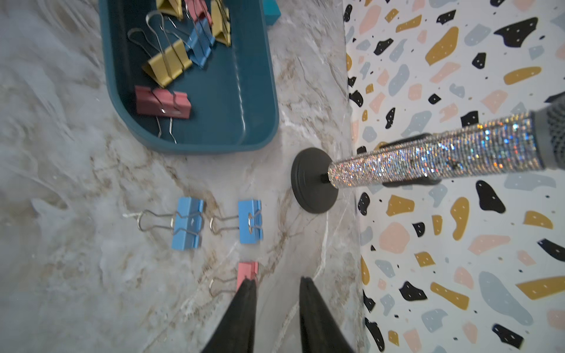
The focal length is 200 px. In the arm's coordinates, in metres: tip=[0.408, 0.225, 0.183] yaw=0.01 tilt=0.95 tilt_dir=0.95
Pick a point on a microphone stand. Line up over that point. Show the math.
Microphone stand: pixel (315, 180)
Where the gripper would land: (185, 254)
Error right in the picture ≈ 0.192 m
Error up in the picture ≈ 0.103 m
Picture right, in the arm's axes = (cos(yaw), sin(yaw)) = (cos(0.01), sin(0.01)) = (1.000, 0.010)
Picture up, in the arm's axes = (-sin(yaw), cos(yaw)) = (-0.010, 1.000)
Move = error right * picture right + error up * picture up = 0.192 * (1.000, 0.010) + 0.103 * (-0.010, 1.000) = (0.191, 0.105) m
New position = tip + move = (0.408, 0.225) + (0.191, 0.105) = (0.599, 0.330) m
Length of the move = sqrt(0.191^2 + 0.105^2) = 0.218 m
Lined up before the move (within 0.02 m)? 0.218 >= 0.02, so no
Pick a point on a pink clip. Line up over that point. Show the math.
Pink clip: pixel (247, 271)
Where the gripper would land: (185, 254)
Error right in the picture ≈ 0.070 m
Error up in the picture ≈ -0.022 m
Picture right, in the arm's axes = (cos(yaw), sin(yaw)) = (cos(0.01), sin(0.01)) = (1.000, 0.010)
Picture up, in the arm's axes = (-sin(yaw), cos(yaw)) = (-0.010, 1.000)
Move = error right * picture right + error up * picture up = 0.070 * (1.000, 0.010) + (-0.022) * (-0.010, 1.000) = (0.070, -0.021) m
New position = tip + move = (0.408, 0.225) + (0.070, -0.021) = (0.478, 0.204) m
Length of the move = sqrt(0.070^2 + (-0.021)^2) = 0.073 m
Lined up before the move (within 0.02 m)? 0.073 >= 0.02, so no
